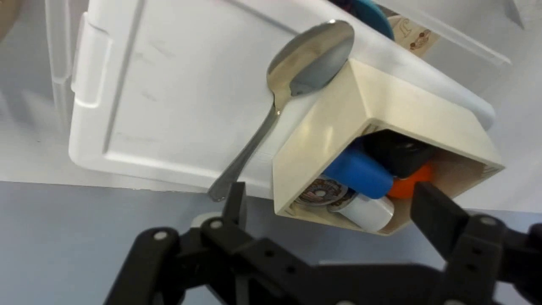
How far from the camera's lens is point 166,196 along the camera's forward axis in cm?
52.6

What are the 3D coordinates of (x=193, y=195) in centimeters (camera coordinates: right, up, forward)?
(-13.9, -7.2, 54.4)

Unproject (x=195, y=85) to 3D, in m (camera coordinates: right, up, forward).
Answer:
(-0.057, 0.051, 0.230)

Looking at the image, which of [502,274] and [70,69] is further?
[70,69]

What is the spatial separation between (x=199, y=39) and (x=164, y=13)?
0.082ft

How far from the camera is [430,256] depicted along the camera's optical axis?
1.992ft

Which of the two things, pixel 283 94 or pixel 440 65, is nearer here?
pixel 283 94

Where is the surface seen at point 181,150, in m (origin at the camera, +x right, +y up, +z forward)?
(-0.082, 0.003, 0.277)

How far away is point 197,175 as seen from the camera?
29.9 centimetres

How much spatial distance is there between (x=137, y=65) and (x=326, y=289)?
0.195 metres

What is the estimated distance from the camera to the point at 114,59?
20.3 cm

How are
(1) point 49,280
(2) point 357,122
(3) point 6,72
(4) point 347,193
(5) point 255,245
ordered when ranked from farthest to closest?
1. (1) point 49,280
2. (3) point 6,72
3. (4) point 347,193
4. (2) point 357,122
5. (5) point 255,245

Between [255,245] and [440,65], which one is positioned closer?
[255,245]

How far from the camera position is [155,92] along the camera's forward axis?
0.229 m

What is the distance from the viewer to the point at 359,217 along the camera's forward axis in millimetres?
284

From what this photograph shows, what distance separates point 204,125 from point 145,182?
0.291 meters

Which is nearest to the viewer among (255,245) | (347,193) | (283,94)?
(255,245)

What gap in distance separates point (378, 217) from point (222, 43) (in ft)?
0.647

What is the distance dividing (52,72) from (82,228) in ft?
1.091

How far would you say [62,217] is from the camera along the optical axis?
0.459 metres

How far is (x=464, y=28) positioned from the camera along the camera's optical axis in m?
0.345

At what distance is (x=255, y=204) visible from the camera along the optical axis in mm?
541

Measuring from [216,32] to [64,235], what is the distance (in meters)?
0.412
